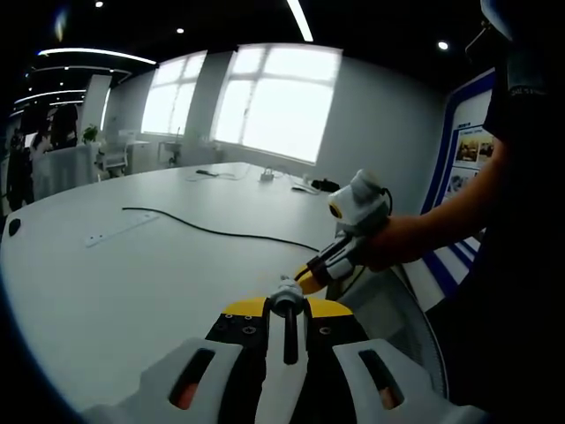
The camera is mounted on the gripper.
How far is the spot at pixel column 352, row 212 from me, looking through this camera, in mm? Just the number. 235
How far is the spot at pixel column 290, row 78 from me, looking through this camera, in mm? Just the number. 2170
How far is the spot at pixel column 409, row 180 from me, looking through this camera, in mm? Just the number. 1965
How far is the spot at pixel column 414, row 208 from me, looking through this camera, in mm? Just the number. 2009
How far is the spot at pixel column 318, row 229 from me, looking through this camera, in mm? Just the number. 800
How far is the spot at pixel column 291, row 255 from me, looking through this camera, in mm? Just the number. 553
